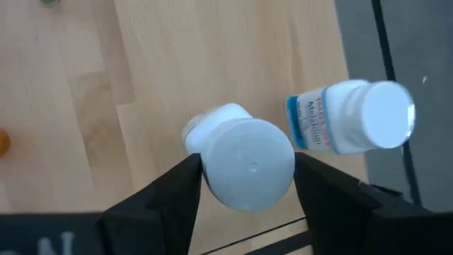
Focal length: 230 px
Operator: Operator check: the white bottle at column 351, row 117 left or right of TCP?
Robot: right
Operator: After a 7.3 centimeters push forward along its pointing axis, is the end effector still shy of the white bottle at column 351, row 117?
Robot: no
